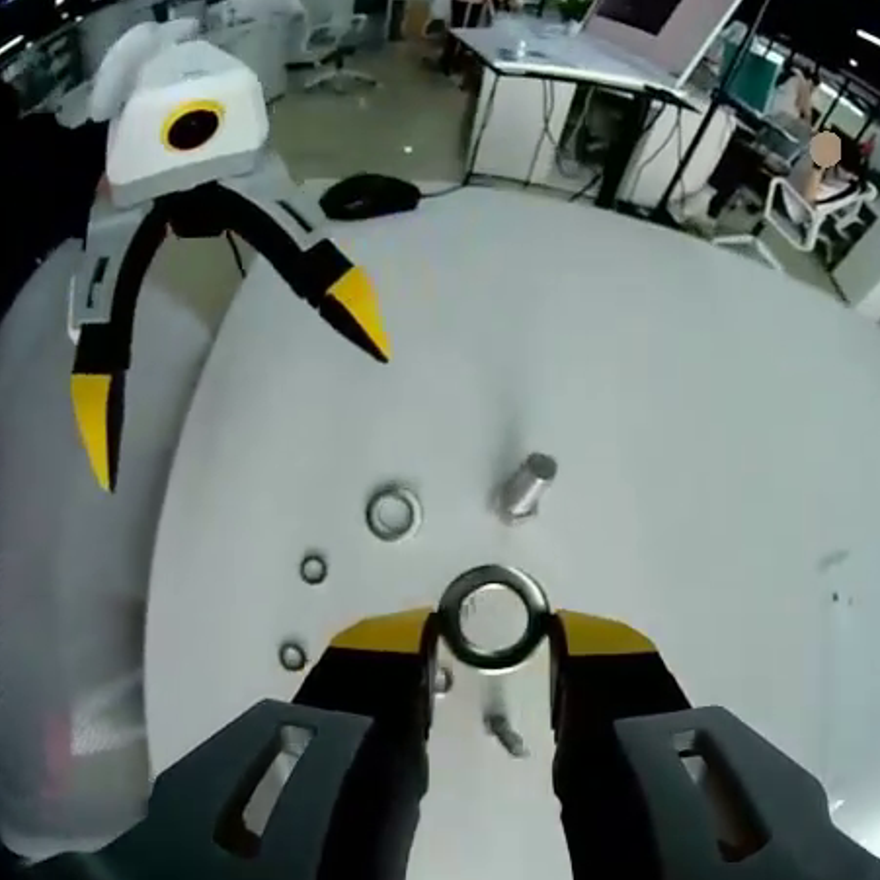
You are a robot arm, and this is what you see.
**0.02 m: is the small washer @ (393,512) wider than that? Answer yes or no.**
Yes

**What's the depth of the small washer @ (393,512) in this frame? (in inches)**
~10.1 in

